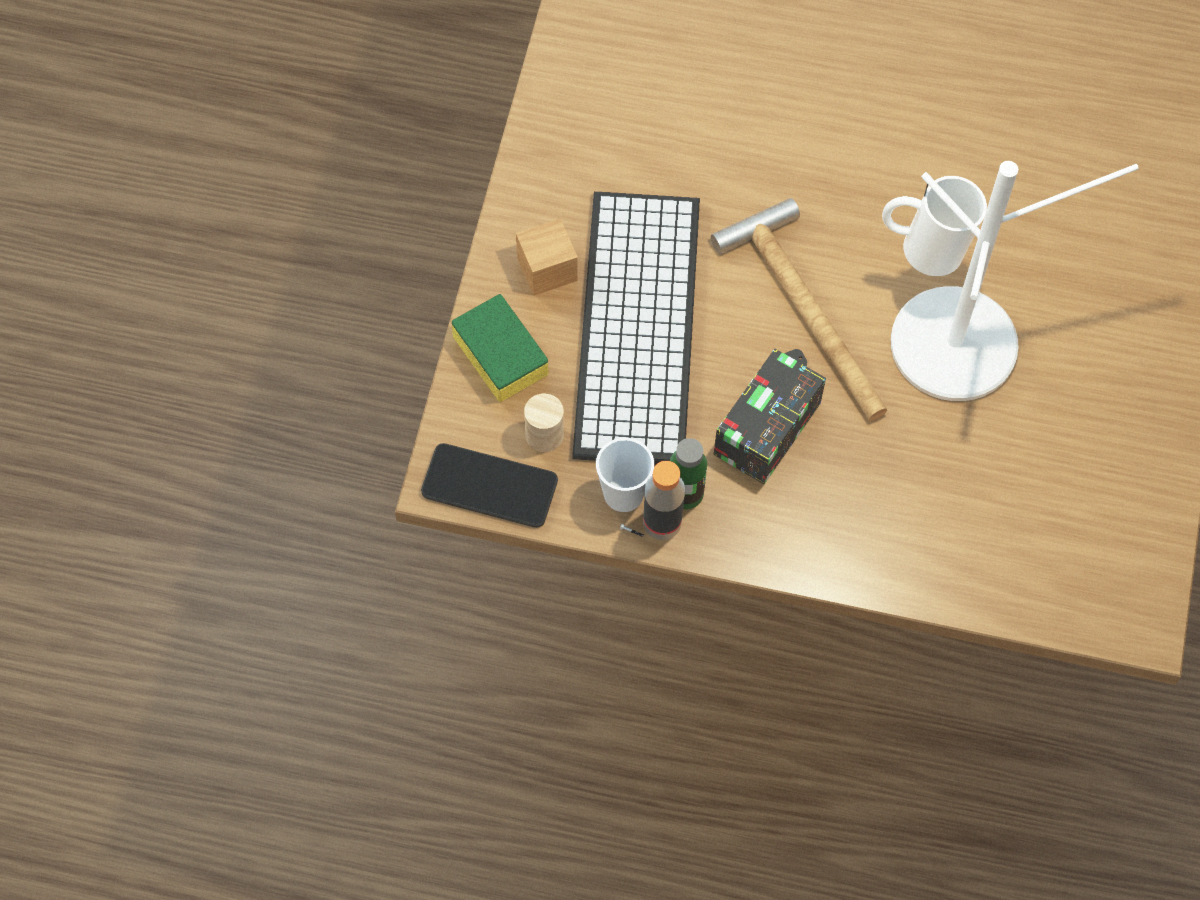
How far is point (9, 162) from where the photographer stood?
12.585 ft

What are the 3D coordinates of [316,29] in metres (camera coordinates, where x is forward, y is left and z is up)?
(3.955, 0.485, 0.719)

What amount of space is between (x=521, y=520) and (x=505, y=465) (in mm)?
72

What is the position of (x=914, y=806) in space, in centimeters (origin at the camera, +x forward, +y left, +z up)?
(337.8, -45.9, -52.1)

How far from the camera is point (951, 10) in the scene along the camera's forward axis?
2961mm

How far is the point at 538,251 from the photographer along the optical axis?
273.9cm

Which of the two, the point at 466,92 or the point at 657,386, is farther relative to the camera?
the point at 466,92

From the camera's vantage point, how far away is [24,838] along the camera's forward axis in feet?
10.979

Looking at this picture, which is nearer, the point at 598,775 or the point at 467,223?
the point at 598,775

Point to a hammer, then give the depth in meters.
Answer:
(800,295), 2.753 meters

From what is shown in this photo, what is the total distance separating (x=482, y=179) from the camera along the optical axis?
383.0 cm

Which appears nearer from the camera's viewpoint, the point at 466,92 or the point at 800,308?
the point at 800,308

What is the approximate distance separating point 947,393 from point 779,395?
0.694ft

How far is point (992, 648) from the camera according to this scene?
3.484 meters

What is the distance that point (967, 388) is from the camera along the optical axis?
106.85 inches

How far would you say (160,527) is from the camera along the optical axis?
11.670 ft

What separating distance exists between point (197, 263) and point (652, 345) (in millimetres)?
1261

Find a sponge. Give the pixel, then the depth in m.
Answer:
[500,347], 2.704 m

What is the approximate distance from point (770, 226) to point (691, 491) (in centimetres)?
38.1
